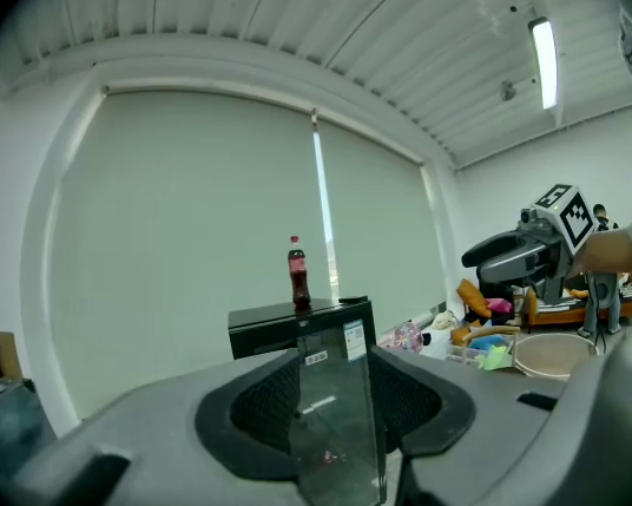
The distance from the camera to pixel column 468, row 168 is 235.0 cm.
Measured point to point, pixel column 223, row 166 and pixel column 307, row 199 are 57.8 cm apart.
The scene depth at pixel column 190, row 265 is 81.8 cm.
